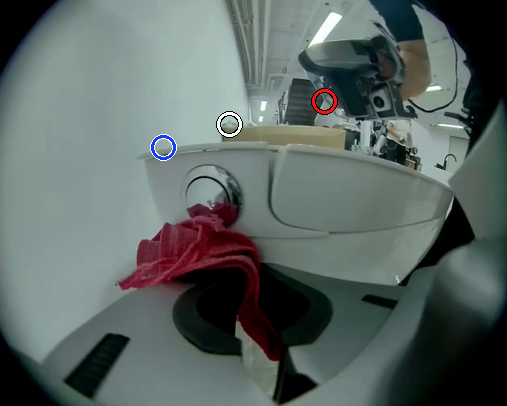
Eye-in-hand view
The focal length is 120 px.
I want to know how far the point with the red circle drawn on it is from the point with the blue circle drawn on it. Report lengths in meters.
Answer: 4.76 meters
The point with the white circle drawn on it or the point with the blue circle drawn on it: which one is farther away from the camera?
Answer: The point with the white circle drawn on it
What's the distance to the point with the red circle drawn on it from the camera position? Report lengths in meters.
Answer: 2.87 meters
